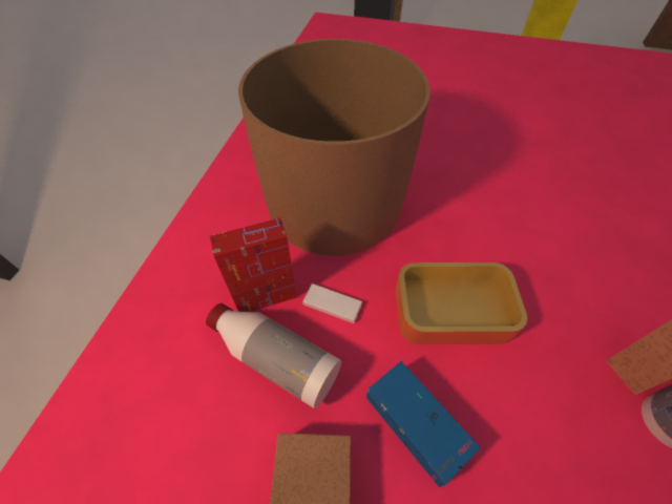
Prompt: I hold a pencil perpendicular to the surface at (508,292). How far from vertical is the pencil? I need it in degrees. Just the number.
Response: 88

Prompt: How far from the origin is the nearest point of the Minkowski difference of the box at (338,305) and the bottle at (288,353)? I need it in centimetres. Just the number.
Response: 4.9

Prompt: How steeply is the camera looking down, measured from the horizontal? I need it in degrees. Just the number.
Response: 54

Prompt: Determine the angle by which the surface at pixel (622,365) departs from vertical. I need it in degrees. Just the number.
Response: 0

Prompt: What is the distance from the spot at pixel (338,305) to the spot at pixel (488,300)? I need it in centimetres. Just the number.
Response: 18.6

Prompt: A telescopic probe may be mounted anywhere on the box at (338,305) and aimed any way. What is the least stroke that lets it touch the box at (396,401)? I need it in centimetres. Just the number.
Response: 7.4

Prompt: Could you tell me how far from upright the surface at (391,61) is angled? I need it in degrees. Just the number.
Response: 0

